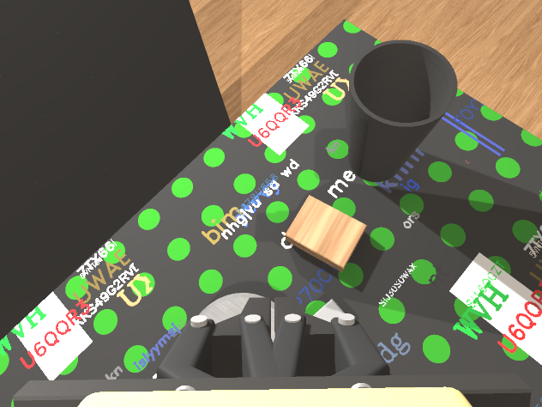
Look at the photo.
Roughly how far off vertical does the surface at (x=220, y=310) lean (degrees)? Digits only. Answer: 90
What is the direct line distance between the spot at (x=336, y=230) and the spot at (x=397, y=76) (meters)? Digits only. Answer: 0.130
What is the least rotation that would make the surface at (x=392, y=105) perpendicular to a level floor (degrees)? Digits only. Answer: 6
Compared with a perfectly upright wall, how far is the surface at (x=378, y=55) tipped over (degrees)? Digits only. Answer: 6
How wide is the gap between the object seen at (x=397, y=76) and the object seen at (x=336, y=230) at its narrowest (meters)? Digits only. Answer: 0.042
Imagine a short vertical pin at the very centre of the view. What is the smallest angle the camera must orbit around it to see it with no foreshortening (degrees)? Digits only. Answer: 69
